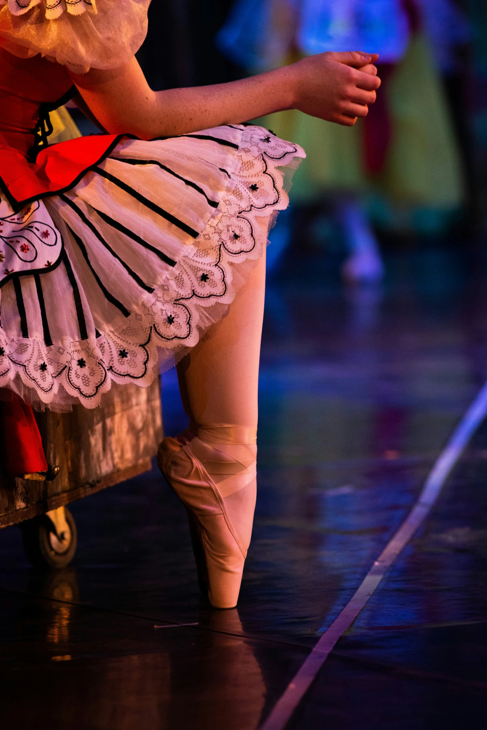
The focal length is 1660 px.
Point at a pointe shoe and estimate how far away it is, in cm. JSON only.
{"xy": [212, 512], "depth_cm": 194.6}
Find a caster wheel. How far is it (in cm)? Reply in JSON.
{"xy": [49, 541], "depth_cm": 214.2}
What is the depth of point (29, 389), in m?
1.776
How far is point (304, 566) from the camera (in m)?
2.092
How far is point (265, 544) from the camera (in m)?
2.205
